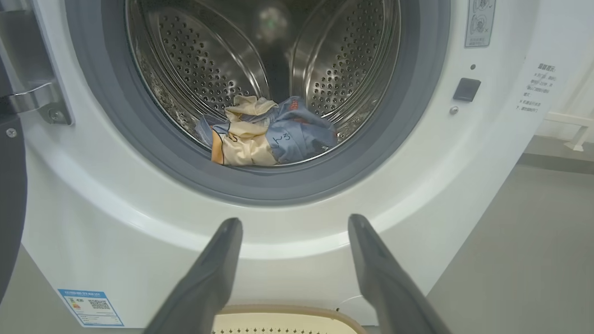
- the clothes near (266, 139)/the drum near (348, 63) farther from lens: The drum
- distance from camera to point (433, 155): 0.315m
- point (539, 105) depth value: 0.273m
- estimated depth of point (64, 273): 0.352m
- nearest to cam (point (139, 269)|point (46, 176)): Point (46, 176)
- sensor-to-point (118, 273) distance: 0.359m
